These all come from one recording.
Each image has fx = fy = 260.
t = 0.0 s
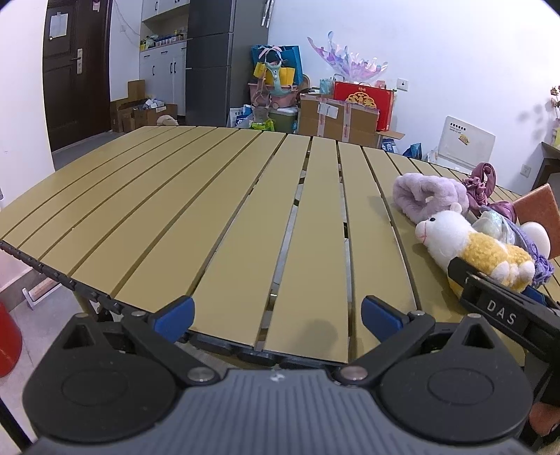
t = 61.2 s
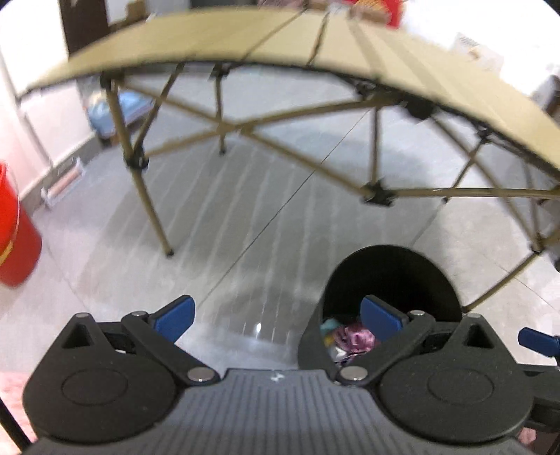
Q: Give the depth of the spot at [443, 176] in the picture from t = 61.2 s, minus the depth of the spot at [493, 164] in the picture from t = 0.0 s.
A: -1.8 feet
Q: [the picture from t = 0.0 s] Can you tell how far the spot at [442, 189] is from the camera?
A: 0.8 feet
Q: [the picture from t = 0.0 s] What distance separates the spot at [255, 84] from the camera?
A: 6.1 feet
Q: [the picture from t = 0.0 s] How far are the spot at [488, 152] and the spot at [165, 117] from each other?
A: 9.0 feet
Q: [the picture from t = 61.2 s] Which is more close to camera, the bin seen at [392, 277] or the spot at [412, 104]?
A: The spot at [412, 104]
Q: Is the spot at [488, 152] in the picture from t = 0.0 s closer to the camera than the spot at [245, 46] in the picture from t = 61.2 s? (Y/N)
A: N
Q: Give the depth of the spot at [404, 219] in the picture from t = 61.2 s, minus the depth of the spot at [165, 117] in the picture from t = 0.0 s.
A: -4.4 feet
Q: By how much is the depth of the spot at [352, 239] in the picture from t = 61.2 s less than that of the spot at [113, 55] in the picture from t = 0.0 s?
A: 4.6 feet
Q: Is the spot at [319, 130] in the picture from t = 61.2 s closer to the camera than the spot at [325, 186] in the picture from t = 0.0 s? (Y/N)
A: N
